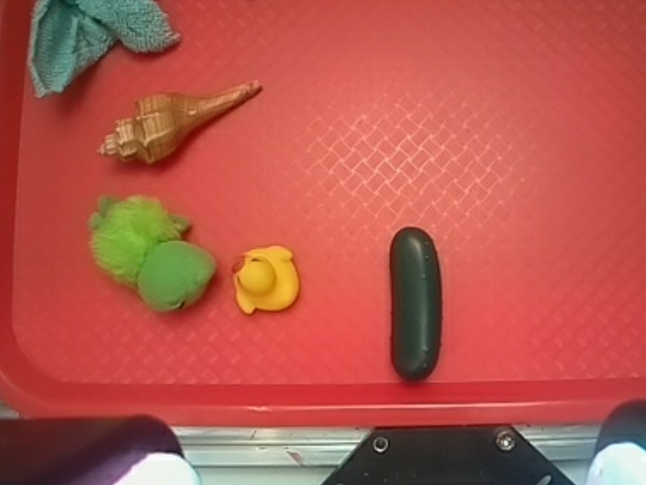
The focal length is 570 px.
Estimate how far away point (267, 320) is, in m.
0.291
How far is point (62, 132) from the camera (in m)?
0.304
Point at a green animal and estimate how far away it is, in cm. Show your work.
Pixel: (152, 257)
Edges: (123, 283), (175, 215)
Size in the image = sqrt((175 - 123)^2 + (283 - 215)^2) = 86 px
Physical size: about 4.1 cm
Distance = focal length * physical size / size in the image = 570 * 4.1 / 86 = 27.2 cm
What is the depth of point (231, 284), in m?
0.293
